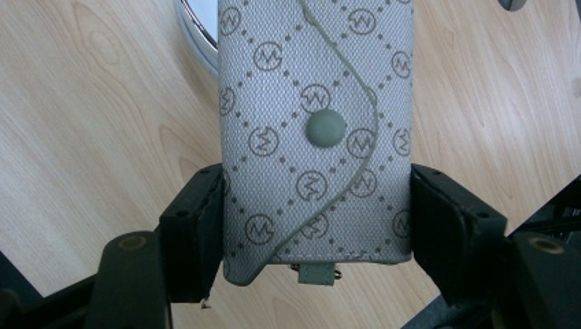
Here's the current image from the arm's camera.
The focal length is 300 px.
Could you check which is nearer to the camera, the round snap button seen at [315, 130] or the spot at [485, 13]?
the round snap button seen at [315, 130]
